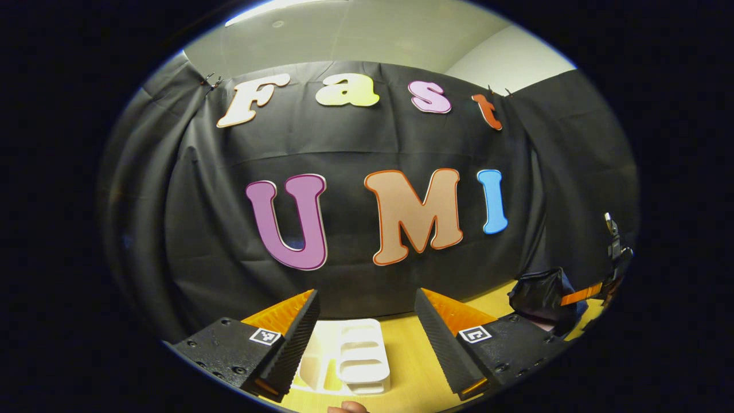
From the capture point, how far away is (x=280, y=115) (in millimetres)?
355

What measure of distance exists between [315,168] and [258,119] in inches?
8.78

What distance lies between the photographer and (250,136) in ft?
1.129

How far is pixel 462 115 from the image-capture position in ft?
1.399

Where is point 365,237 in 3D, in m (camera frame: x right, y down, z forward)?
(-0.002, 0.072, 0.393)

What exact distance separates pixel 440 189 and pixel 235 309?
2.184ft

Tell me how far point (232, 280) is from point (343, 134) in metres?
0.487

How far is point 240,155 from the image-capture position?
1.126 feet

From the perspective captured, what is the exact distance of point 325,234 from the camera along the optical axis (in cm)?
37.9

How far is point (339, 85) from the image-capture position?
0.367 metres

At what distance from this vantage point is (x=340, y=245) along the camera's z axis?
0.386 meters

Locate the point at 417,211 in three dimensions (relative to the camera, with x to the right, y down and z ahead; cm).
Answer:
(11.7, 0.8, 40.7)

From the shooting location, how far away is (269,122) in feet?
1.148

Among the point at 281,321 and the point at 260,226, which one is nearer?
the point at 281,321

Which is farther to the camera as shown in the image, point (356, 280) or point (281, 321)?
point (356, 280)

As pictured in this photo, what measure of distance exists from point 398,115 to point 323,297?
53.5 centimetres
